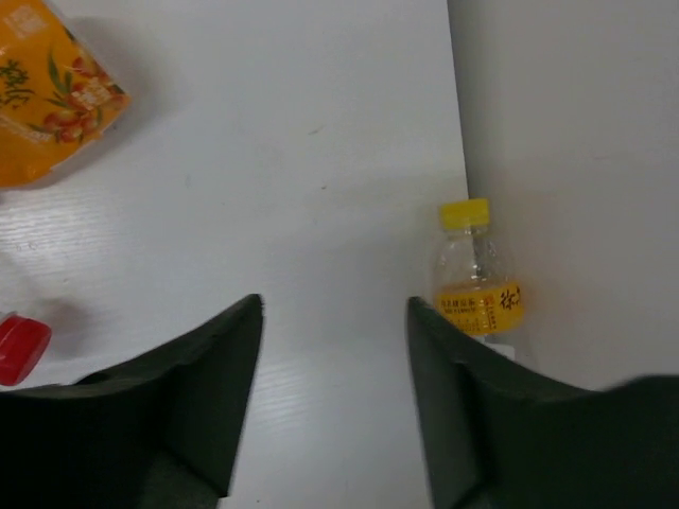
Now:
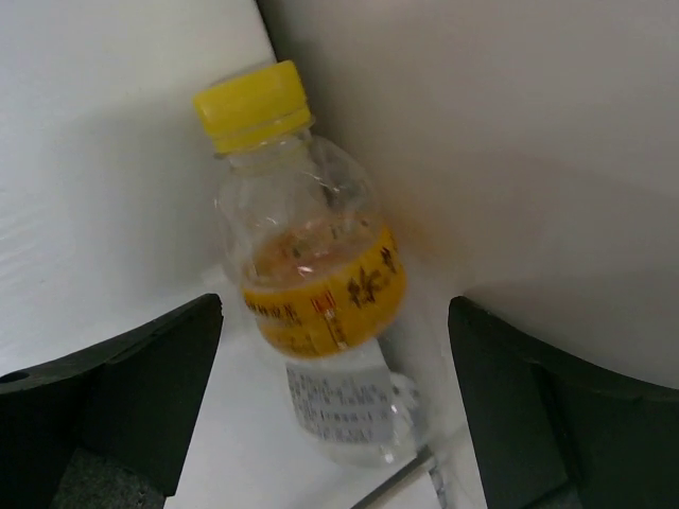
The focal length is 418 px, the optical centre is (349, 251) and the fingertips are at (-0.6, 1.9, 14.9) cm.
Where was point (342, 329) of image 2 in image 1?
[494, 317]
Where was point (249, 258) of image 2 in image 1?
[448, 275]
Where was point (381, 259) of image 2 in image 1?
[516, 290]
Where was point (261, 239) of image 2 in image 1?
[456, 268]
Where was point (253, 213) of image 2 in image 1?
[454, 256]
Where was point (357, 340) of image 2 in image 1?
[501, 327]
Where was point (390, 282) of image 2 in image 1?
[518, 303]
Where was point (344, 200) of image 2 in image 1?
[501, 261]
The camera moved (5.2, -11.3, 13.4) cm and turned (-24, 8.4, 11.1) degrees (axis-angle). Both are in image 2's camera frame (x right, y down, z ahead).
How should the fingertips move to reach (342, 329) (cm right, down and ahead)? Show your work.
Match in image 1: (494, 317)
Lens distortion: small
With the camera's turn undone = (494, 317) rotated by (24, -8.4, -11.1) degrees = (424, 117)
Disparity in y = 117 - 329 = -212 px
Pixels from centre = 117 - 251 = -134 px
Depth = (focal length * move down - pixels from centre * move ahead) / disparity = (418 * (-11.3) - (-134) * 13.4) / (-212) = (-4723.4 - (-1795.6)) / (-212) = -2927.8 / (-212) = 13.8 cm
Right of the camera = (x - centre x) * depth / focal length = (342 - 349) * 13.8 / 418 = -0.2 cm
Down from the camera = (y - centre y) * depth / focal length = (329 - 251) * 13.8 / 418 = 2.6 cm
From the fingertips = (right, down, depth) - fingertips = (-0.2, 2.6, 13.8) - (-0.6, 1.9, 14.9) = (0.4, 0.7, -1.1) cm
Is that point where the fingertips would close? yes
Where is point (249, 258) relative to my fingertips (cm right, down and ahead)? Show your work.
Match in image 1: (448, 275)
Lens distortion: small
With the camera's turn undone = (448, 275) rotated by (24, -8.4, -11.1) degrees = (375, 80)
Disparity in y = 80 - 258 = -178 px
Pixels from centre = 80 - 251 = -171 px
Depth = (focal length * move down - pixels from centre * move ahead) / disparity = (418 * (-11.3) - (-171) * 13.4) / (-178) = (-4723.4 - (-2291.4)) / (-178) = -2432 / (-178) = 13.7 cm
Right of the camera = (x - centre x) * depth / focal length = (249 - 349) * 13.7 / 418 = -3.3 cm
Down from the camera = (y - centre y) * depth / focal length = (258 - 251) * 13.7 / 418 = 0.2 cm
From the fingertips = (right, down, depth) - fingertips = (-3.3, 0.2, 13.7) - (-0.6, 1.9, 14.9) = (-2.7, -1.7, -1.2) cm
Is that point where the fingertips would close? no
